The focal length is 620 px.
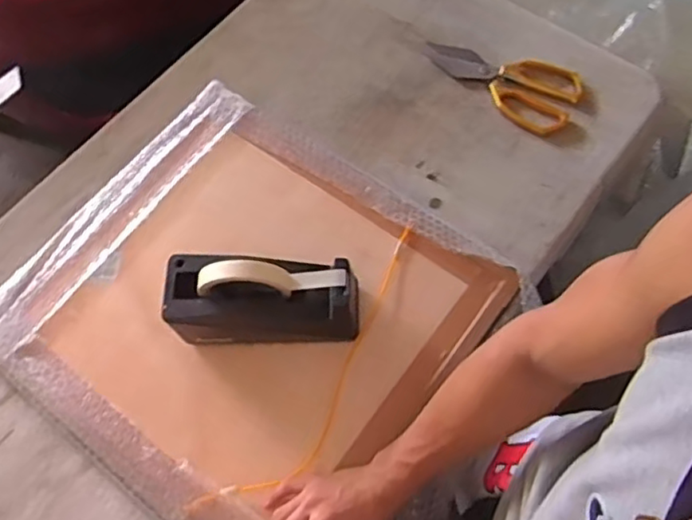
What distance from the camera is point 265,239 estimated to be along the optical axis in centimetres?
79.6

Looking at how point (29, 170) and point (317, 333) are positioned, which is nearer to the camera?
point (317, 333)

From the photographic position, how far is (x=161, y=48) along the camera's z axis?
135.6cm

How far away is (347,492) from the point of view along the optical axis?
0.598 meters

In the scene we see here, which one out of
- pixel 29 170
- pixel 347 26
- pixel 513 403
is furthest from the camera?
pixel 29 170

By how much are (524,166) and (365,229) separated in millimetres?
233

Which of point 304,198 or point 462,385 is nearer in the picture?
point 462,385

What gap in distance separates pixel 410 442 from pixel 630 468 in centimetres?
30.6

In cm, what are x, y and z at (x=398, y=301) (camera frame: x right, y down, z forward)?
(6.4, 5.0, 75.4)

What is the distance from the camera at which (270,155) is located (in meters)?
0.829

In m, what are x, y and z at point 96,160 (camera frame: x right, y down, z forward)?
(-0.352, -0.140, 0.873)

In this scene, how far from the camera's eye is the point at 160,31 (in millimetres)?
1327

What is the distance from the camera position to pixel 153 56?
136.7 cm

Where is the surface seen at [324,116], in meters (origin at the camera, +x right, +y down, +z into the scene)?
(-0.031, -0.201, 0.870)

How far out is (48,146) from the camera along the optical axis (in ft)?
6.099

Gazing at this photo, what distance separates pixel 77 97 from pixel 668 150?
1220mm

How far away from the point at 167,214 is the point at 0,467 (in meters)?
0.348

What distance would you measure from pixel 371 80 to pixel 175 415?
527mm

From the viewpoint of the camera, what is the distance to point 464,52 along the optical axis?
2.949ft

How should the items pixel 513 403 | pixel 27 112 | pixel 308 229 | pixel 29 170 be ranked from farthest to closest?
pixel 29 170
pixel 27 112
pixel 308 229
pixel 513 403

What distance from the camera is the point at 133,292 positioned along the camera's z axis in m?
0.762

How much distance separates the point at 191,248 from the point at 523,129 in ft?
1.548

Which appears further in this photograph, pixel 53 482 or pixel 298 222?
pixel 298 222
